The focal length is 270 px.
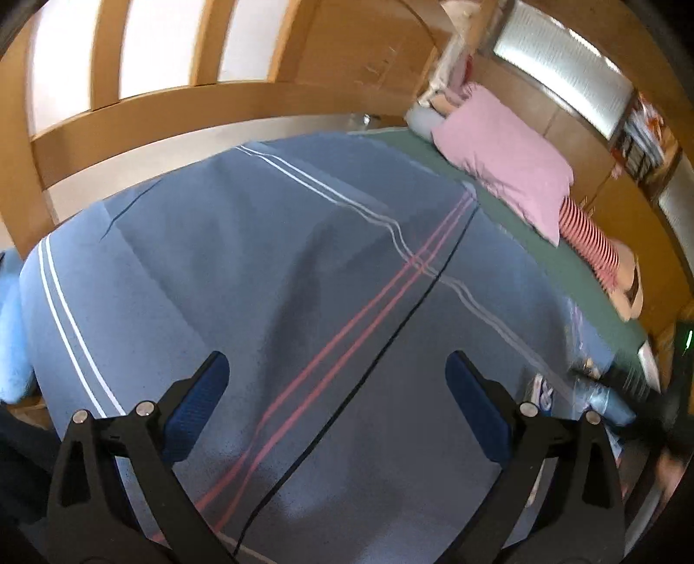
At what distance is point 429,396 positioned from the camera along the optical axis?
0.613 feet

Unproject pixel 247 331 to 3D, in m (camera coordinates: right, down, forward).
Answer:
(-0.061, 0.036, 0.173)

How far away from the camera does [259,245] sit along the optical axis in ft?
0.75

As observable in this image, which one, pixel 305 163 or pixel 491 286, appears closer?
pixel 491 286

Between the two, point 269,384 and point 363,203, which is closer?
point 269,384

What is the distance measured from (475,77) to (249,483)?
4.803 ft

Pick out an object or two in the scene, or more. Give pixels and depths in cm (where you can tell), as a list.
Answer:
- thin black cable [394,336]
- blue striped blanket [243,269]: 20.8 cm
- red-striped soft toy [590,243]
- wooden bed rail [173,117]: 24.5 cm
- carton [542,393]: 19.7 cm
- pink pillow [503,152]: 59.0 cm

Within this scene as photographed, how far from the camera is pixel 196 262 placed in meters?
0.20

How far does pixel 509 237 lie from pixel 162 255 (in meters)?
0.56

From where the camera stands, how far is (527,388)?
0.21m

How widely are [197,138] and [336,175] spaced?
212mm

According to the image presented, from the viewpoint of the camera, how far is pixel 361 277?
242 mm

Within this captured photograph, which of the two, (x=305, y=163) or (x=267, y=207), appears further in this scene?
(x=305, y=163)

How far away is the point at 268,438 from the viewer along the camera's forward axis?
135mm

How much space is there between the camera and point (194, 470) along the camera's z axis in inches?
4.18

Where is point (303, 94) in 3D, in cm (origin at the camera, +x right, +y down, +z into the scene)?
(-6.0, -33.5, 39.8)

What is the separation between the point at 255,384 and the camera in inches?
5.91

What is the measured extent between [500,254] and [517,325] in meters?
0.15
